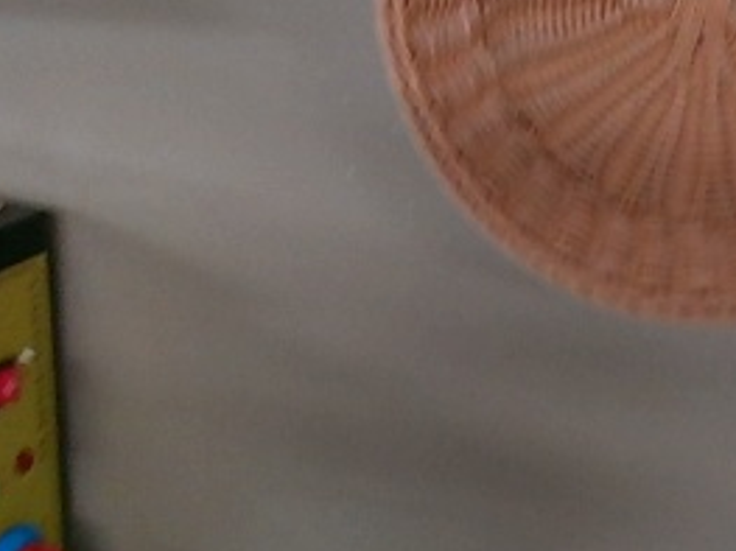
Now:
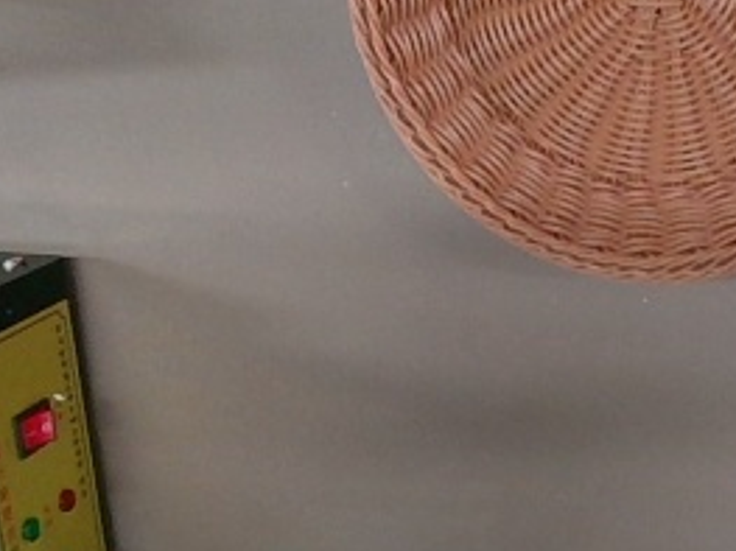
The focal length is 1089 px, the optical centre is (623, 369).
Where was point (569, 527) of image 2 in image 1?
[541, 546]
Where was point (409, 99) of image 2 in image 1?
[429, 95]
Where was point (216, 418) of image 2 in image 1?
[189, 391]
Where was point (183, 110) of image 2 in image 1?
[188, 72]
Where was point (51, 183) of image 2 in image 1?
[41, 129]
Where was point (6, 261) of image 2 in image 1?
out of view
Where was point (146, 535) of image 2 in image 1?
[104, 500]
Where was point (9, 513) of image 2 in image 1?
out of view
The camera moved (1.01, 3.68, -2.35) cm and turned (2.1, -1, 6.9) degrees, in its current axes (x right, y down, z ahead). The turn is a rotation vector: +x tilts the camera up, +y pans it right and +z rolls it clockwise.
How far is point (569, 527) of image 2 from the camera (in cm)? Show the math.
Same point in image 1: (541, 546)
Lens distortion: small
Without the rotation = (541, 546) rotated by (-2.1, 1, -6.9) degrees = (584, 594)
Disparity in y = 594 - 527 = 67 px
Pixels from centre = 594 - 369 = 225 px
Depth = (focal length * move down - pixels from centre * move ahead) / disparity = (1089 * 3.68 - 225 * (-2.35)) / 67 = (4007.52 - (-528.75)) / 67 = 4536.27 / 67 = 67.7 cm
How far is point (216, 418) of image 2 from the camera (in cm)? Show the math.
Same point in image 1: (189, 391)
Lens distortion: small
Without the rotation = (189, 391) rotated by (-2.1, 1, -6.9) degrees = (218, 481)
Disparity in y = 481 - 418 = 63 px
Pixels from centre = 481 - 369 = 112 px
Depth = (focal length * move down - pixels from centre * move ahead) / disparity = (1089 * 3.68 - 112 * (-2.35)) / 63 = (4007.52 - (-263.2)) / 63 = 4270.72 / 63 = 67.8 cm
